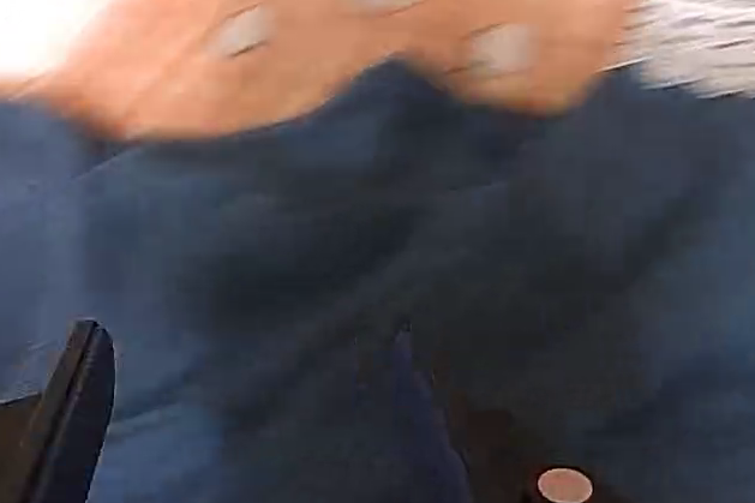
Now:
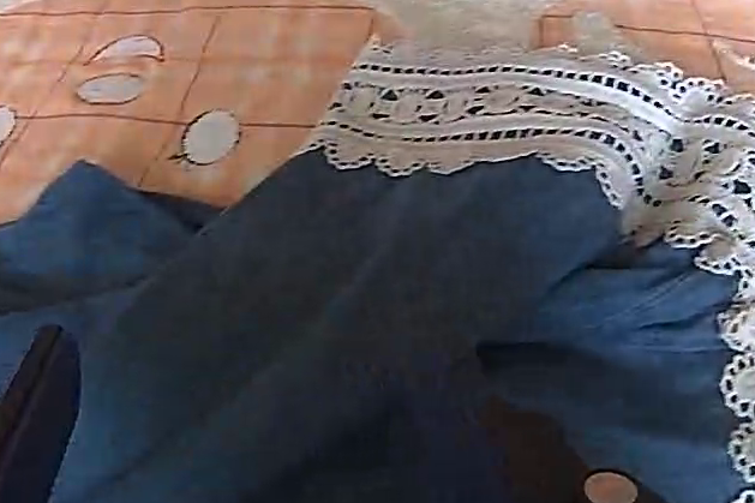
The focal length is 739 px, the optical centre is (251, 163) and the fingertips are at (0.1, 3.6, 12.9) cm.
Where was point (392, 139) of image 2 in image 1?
[700, 61]
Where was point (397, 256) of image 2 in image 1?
[745, 168]
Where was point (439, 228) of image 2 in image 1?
out of view
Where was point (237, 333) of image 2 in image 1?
[599, 235]
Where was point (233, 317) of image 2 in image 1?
[594, 218]
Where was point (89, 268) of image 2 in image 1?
[419, 166]
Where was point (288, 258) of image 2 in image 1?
[638, 165]
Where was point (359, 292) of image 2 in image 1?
[714, 200]
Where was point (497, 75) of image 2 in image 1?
out of view
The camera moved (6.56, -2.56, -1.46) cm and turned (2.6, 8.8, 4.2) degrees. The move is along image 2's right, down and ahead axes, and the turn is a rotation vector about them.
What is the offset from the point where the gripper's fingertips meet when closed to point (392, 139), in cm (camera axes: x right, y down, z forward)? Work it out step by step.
In image 1: (700, 61)
Lens distortion: too large to triangulate
Depth ~ 24.9 cm
Right of the camera = (x - centre x) * depth / focal length = (392 - 251) * 24.9 / 739 = 4.8 cm
Down from the camera = (y - centre y) * depth / focal length = (139 - 163) * 24.9 / 739 = -0.8 cm
Offset = (right, down, depth) - fingertips = (4.8, -0.8, 24.9) - (0.1, 3.6, 12.9) = (4.7, -4.4, 12.0) cm
Is that point where the fingertips would close? no
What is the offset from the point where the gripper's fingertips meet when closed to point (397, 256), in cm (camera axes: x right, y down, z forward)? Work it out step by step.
In image 1: (745, 168)
Lens distortion: too large to triangulate
Depth ~ 19.4 cm
Right of the camera = (x - centre x) * depth / focal length = (397 - 251) * 19.4 / 739 = 3.8 cm
Down from the camera = (y - centre y) * depth / focal length = (256 - 163) * 19.4 / 739 = 2.4 cm
Offset = (right, down, depth) - fingertips = (3.8, 2.4, 19.4) - (0.1, 3.6, 12.9) = (3.7, -1.2, 6.5) cm
Is that point where the fingertips would close? no
